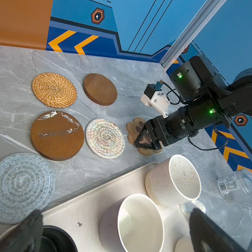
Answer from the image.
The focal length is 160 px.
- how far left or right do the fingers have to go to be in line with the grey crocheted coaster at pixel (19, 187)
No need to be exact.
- Left: 16 cm.
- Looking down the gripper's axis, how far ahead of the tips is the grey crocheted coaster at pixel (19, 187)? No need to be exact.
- 14 cm.
